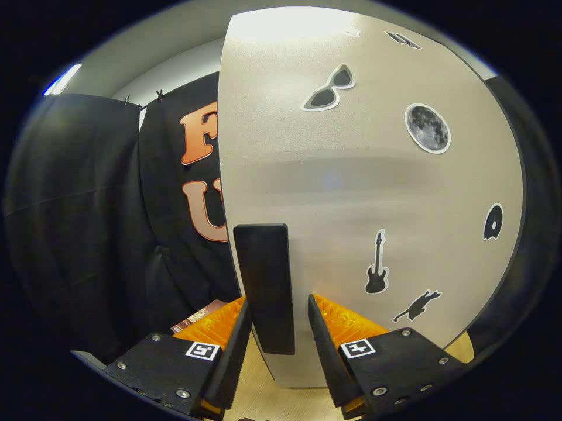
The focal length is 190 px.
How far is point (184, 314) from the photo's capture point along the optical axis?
0.793m

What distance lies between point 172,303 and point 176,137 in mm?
953

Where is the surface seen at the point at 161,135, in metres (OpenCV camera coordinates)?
(-0.597, -0.437, 0.756)

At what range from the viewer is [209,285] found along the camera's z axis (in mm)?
852

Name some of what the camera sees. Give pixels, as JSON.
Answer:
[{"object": "cat", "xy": [417, 306]}, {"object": "guitar", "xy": [377, 264]}, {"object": "door", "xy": [357, 193]}, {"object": "moon", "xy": [428, 128]}]

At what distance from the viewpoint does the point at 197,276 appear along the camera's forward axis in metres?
0.850

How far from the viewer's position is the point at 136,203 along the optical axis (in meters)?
0.753

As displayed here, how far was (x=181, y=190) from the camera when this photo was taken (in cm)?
76.8

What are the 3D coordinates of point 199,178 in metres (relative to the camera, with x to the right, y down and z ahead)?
(-0.337, -0.157, 0.734)

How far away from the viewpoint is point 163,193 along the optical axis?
0.787 meters

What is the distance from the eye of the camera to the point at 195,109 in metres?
0.704

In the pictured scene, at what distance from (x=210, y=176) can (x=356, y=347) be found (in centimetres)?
76.5

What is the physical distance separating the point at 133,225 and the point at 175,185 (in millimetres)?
326

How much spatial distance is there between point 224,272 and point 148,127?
96.6 cm

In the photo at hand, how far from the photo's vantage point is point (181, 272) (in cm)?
82.8
